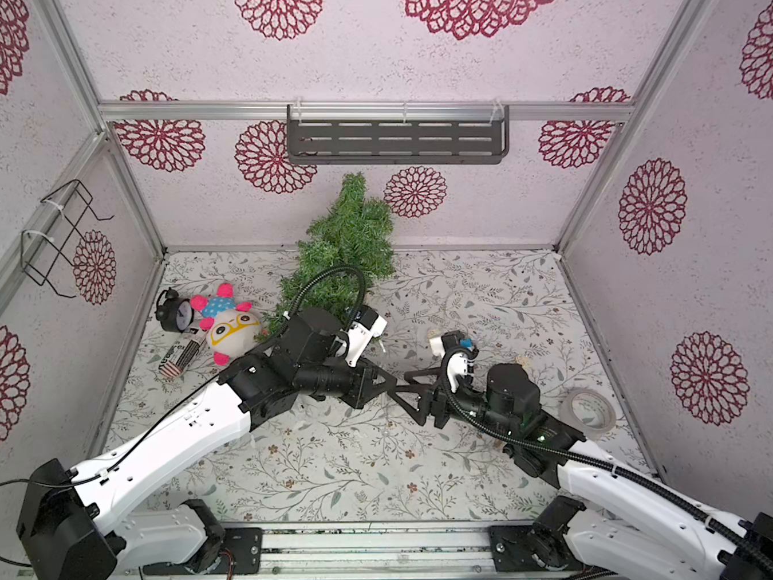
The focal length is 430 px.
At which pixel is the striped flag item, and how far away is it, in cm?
(175, 360), 96.6 cm
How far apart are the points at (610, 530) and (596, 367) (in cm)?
48.5
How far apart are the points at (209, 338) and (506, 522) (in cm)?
71.0
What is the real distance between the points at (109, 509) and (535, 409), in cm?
53.7
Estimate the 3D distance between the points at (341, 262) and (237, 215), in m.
0.413
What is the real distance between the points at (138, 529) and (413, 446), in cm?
53.3
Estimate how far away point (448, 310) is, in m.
1.105
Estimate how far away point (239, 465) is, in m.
0.856
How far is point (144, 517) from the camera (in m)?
0.547
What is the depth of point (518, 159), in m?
1.069
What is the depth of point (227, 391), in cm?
51.2
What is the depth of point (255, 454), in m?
0.866
